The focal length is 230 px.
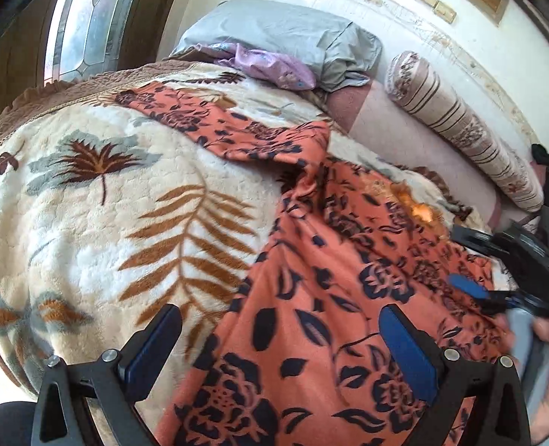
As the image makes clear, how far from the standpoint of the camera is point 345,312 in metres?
0.16

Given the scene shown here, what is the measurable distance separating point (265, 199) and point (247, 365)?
16.6cm

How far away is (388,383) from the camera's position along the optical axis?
0.419 ft

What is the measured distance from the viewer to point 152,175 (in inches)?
7.62

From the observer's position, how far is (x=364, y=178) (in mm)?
374

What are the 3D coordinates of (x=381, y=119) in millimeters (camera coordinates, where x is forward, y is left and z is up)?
(569, -304, 306)

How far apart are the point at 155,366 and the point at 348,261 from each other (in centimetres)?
17.3

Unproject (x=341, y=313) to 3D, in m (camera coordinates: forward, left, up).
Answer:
(0.163, -0.052, -0.069)

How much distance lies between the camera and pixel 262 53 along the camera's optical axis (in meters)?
0.51

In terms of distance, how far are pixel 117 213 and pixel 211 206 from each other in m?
0.08

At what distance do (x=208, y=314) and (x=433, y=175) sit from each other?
696 millimetres

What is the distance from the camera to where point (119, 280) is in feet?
0.39

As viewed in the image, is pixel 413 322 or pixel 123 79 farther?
pixel 123 79

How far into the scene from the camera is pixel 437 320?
0.18 m

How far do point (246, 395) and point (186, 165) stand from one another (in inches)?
8.23

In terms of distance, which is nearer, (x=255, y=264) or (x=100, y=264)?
(x=100, y=264)

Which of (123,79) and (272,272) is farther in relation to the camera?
(123,79)

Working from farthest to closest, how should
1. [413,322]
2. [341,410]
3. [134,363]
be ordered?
[413,322] > [341,410] > [134,363]

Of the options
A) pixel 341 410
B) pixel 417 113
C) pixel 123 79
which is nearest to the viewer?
pixel 341 410

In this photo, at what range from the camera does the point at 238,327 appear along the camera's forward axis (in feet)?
0.41

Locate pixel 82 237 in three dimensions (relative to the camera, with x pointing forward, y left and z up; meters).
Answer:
(0.125, 0.139, -0.007)

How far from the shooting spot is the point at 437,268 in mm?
281

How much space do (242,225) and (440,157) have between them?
2.223 ft
